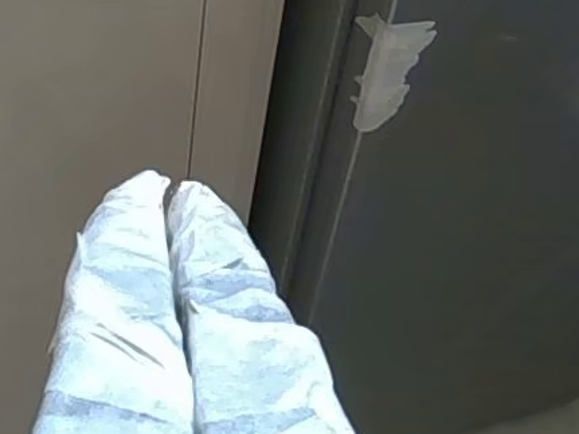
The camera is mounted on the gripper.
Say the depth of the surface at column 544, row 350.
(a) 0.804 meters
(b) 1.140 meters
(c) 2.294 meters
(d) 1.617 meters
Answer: (b)
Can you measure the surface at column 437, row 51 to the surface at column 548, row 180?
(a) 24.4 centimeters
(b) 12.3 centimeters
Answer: (a)
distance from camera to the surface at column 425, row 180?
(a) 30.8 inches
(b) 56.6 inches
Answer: (a)
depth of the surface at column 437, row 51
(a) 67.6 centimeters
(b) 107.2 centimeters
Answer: (a)
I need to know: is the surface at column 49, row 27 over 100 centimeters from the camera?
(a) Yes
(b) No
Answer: (b)
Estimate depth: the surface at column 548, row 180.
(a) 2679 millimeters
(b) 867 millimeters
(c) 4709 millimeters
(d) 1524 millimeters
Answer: (b)
